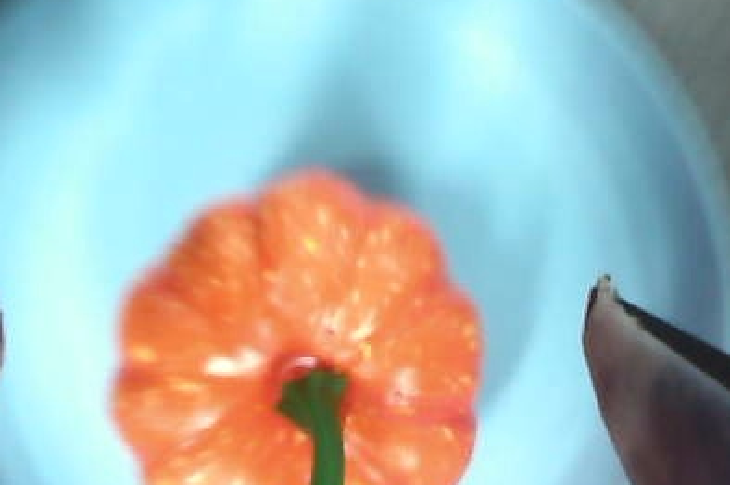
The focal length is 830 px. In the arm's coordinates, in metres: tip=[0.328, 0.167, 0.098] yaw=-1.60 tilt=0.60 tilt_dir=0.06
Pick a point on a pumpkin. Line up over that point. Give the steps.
Pumpkin: at (304, 330)
Spot straight below the gripper: (302, 313)
Gap right in the picture ≈ 0.001 m
Gap up in the picture ≈ -0.003 m
Picture right, in the arm's axes = (cos(yaw), sin(yaw)) = (cos(-1.60), sin(-1.60)) = (-0.029, -1.000)
Picture up, in the arm's axes = (-sin(yaw), cos(yaw)) = (1.000, -0.029)
Move = gap right × picture right + gap up × picture up = 0.001 × (-0.029, -1.000) + (-0.003) × (1.000, -0.029) = (-0.003, -0.001) m
New position = tip + move = (0.328, 0.167) + (-0.003, -0.001) = (0.325, 0.166) m
Length of the move = √((-0.003)² + (-0.001)²) = 0.003 m
Lined up to begin with (within 0.02 m)? 0.003 < 0.02, so yes
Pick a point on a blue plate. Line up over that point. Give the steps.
Blue plate: at (238, 30)
Spot straight below the gripper: (302, 313)
Gap right in the picture ≈ -0.020 m
Gap up in the picture ≈ 0.076 m
Picture right, in the arm's axes = (cos(yaw), sin(yaw)) = (cos(-1.60), sin(-1.60)) = (-0.029, -1.000)
Picture up, in the arm's axes = (-sin(yaw), cos(yaw)) = (1.000, -0.029)
Move = gap right × picture right + gap up × picture up = -0.020 × (-0.029, -1.000) + 0.076 × (1.000, -0.029) = (0.077, 0.018) m
New position = tip + move = (0.328, 0.167) + (0.077, 0.018) = (0.405, 0.185) m
Length of the move = √(0.077² + 0.018²) = 0.079 m
Lined up to begin with (within 0.02 m)? 0.079 ≥ 0.02, so no
